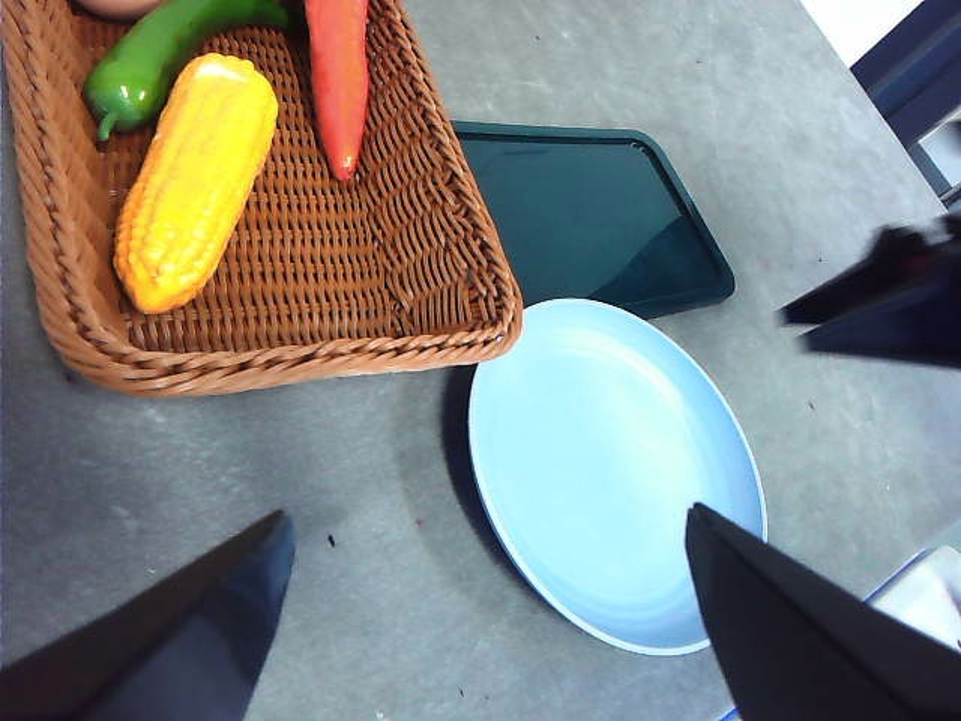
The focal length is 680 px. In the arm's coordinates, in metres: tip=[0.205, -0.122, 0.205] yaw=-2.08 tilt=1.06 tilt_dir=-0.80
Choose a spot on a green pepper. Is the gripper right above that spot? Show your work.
Green pepper: pixel (150, 60)
Where the gripper would land: (273, 704)
Error right in the picture ≈ -0.115 m
Error up in the picture ≈ 0.254 m
Picture right, in the arm's axes = (cos(yaw), sin(yaw)) = (cos(-2.08), sin(-2.08)) = (-0.487, -0.873)
Picture up, in the arm's axes = (-sin(yaw), cos(yaw)) = (0.873, -0.487)
Move = error right × picture right + error up × picture up = -0.115 × (-0.487, -0.873) + 0.254 × (0.873, -0.487) = (0.278, -0.023) m
New position = tip + move = (0.205, -0.122) + (0.278, -0.023) = (0.483, -0.145) m
Length of the move = √(0.278² + (-0.023)²) = 0.279 m
Lined up (within 0.02 m)? 0.279 ≥ 0.02, so no
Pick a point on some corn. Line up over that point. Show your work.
Corn: pixel (197, 181)
Where the gripper would land: (273, 704)
Error right in the picture ≈ -0.078 m
Error up in the picture ≈ 0.180 m
Picture right, in the arm's axes = (cos(yaw), sin(yaw)) = (cos(-2.08), sin(-2.08)) = (-0.487, -0.873)
Picture up, in the arm's axes = (-sin(yaw), cos(yaw)) = (0.873, -0.487)
Move = error right × picture right + error up × picture up = -0.078 × (-0.487, -0.873) + 0.180 × (0.873, -0.487) = (0.195, -0.020) m
New position = tip + move = (0.205, -0.122) + (0.195, -0.020) = (0.400, -0.142) m
Length of the move = √(0.195² + (-0.020)²) = 0.196 m
Lined up to begin with (within 0.02 m)? 0.196 ≥ 0.02, so no
